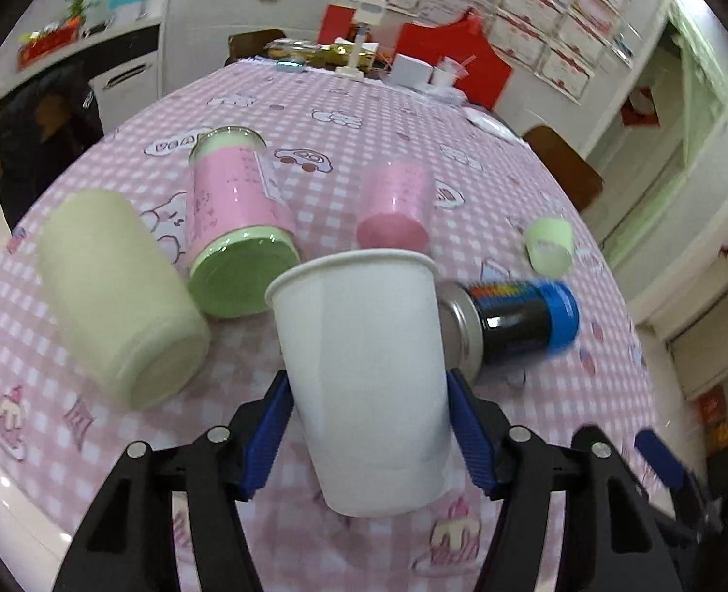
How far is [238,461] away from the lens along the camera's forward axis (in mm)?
67

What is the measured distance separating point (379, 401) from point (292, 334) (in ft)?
0.12

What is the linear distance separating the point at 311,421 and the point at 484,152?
568mm

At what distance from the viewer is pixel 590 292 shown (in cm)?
32.4

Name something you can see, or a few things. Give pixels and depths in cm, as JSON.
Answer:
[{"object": "small green cup", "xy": [549, 244], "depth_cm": 26.9}, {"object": "cream cup", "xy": [118, 291], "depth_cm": 8.9}, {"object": "white paper cup", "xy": [364, 371], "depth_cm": 9.0}, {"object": "pink checked tablecloth", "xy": [315, 100], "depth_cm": 42.7}, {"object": "pink cup", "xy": [396, 208], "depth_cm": 19.9}]

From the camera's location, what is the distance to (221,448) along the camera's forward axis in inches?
2.64

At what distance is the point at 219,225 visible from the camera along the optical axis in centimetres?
13.1

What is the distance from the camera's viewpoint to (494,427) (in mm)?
77

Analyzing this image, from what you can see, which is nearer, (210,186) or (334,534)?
(334,534)

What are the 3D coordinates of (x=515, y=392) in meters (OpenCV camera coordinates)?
(0.116, 0.073, 0.198)

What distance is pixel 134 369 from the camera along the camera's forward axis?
8.7 centimetres

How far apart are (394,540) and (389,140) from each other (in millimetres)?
449

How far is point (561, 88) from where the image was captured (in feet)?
2.83

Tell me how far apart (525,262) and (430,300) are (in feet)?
0.84

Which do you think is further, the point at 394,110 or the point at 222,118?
the point at 394,110

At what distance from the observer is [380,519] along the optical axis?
0.415ft

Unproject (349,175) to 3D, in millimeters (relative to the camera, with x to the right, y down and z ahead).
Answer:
(-16, -128, 300)

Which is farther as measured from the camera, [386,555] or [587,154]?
[587,154]
